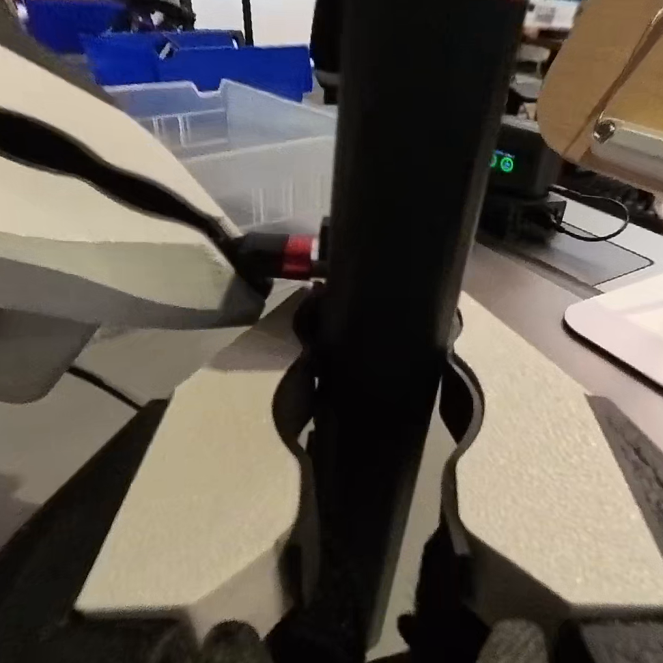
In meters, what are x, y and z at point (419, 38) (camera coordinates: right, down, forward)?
(0.012, -0.038, 0.072)

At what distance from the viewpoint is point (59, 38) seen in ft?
4.417

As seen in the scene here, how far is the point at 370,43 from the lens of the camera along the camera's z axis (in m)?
0.074

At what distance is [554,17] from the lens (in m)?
2.623

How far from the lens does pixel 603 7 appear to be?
0.317m

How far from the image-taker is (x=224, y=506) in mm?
76

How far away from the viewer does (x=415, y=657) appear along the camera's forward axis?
18.6cm

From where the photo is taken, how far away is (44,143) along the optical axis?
4.96 inches

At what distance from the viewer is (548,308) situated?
392mm

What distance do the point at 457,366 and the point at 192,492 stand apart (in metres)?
0.051

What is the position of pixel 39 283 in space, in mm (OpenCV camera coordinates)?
(-51, -9, 104)

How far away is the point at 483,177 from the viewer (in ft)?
0.271

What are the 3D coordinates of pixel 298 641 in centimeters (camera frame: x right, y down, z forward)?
(-1.0, 10.1, 17.9)
